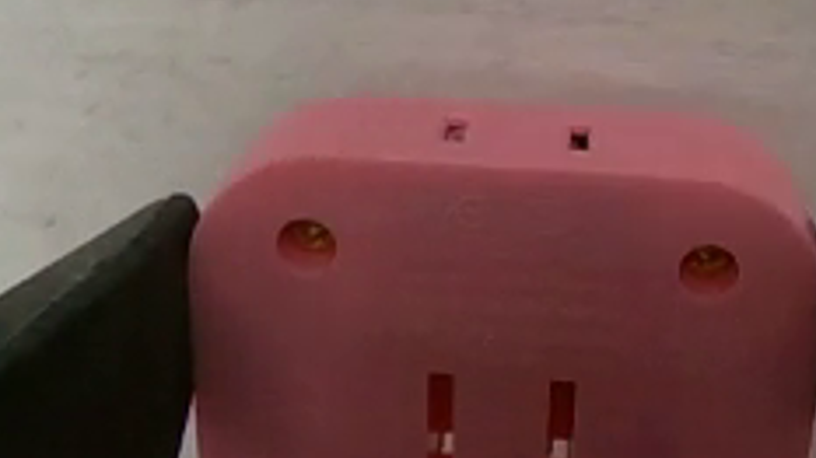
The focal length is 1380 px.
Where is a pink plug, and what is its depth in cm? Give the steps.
Pixel: (509, 340)
Edge pixels: (201, 390), (813, 419)
Size in pixels = √((813 − 201)² + (419 − 390)²) = 613 px
Actual size ≈ 6.4 cm
Depth = focal length × actual size ÷ size in pixels = 1380 × 6.4 ÷ 613 = 14.4 cm
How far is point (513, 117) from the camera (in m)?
0.15
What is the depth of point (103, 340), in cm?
11.4
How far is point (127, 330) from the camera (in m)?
0.12
